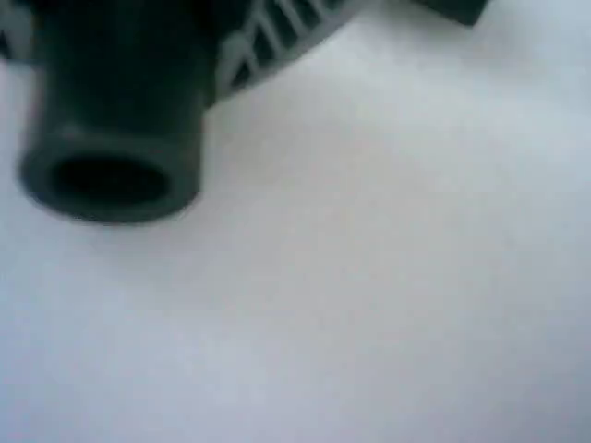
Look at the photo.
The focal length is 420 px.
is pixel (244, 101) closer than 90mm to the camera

no

